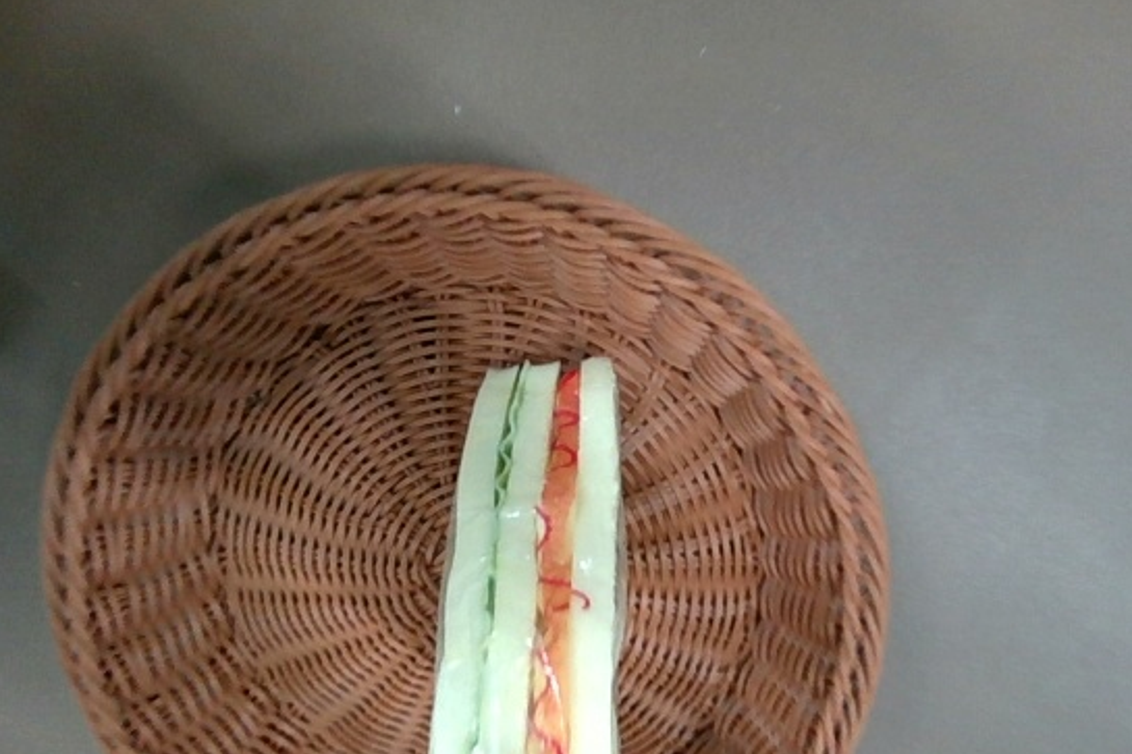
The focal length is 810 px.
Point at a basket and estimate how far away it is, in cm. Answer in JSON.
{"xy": [231, 478], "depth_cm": 29.5}
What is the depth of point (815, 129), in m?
0.29
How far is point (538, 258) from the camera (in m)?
0.27
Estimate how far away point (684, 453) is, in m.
0.30
